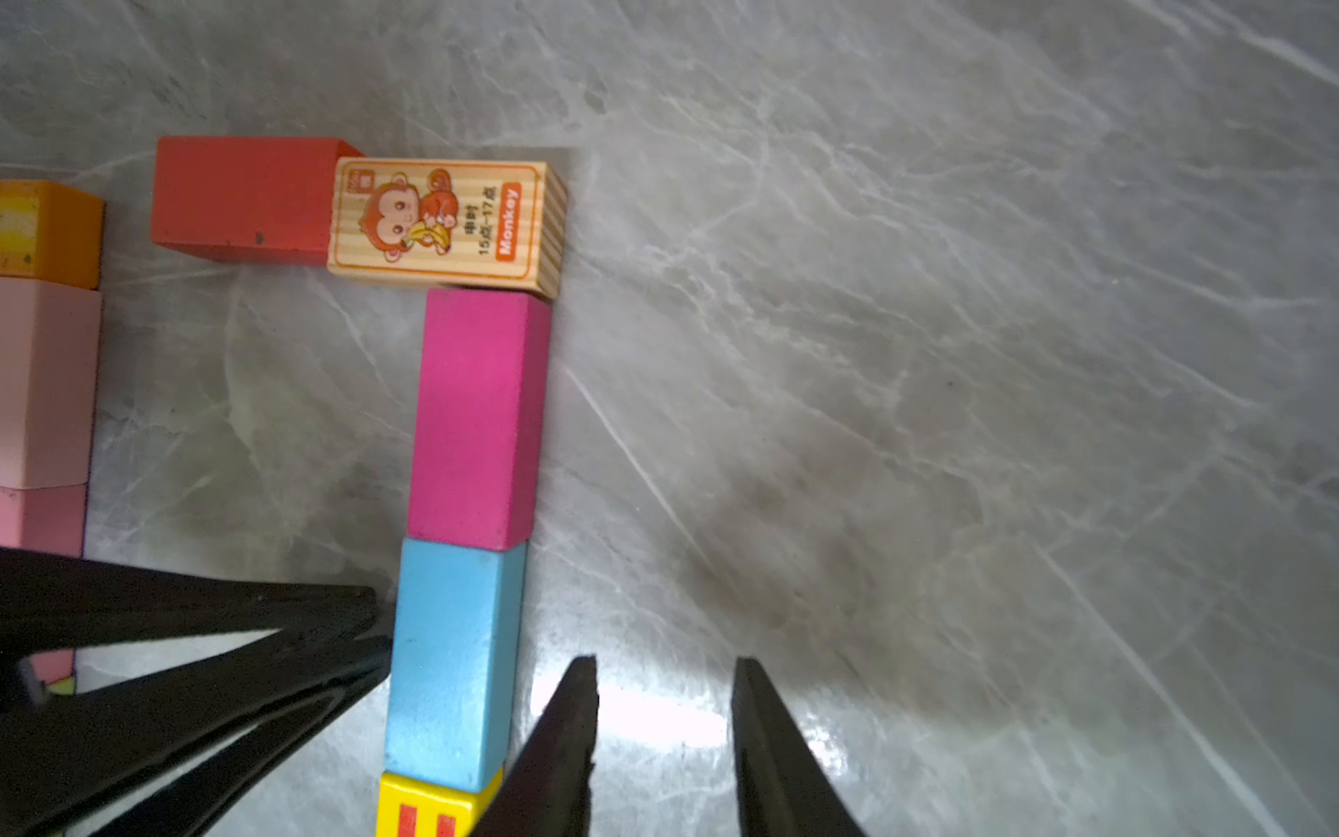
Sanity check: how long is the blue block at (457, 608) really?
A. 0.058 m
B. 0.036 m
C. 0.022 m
A
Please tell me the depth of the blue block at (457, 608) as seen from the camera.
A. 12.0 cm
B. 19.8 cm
A
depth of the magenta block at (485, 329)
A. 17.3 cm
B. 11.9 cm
B
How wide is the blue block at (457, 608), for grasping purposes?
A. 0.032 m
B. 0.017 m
A
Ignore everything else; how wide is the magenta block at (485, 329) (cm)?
3.2 cm
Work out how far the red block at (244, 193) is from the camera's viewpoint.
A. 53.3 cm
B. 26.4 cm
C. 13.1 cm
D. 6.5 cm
C
